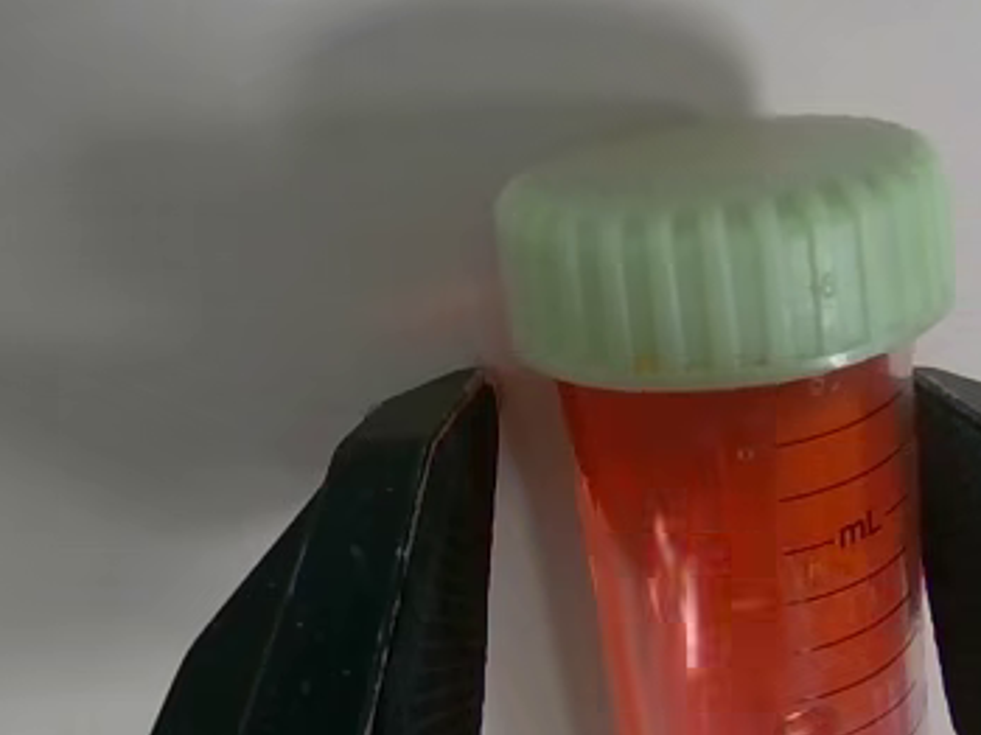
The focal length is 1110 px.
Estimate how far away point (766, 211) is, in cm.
8.1
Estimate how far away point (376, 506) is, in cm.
8.1
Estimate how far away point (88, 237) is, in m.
0.09
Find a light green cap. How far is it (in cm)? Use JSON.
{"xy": [769, 251], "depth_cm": 8.0}
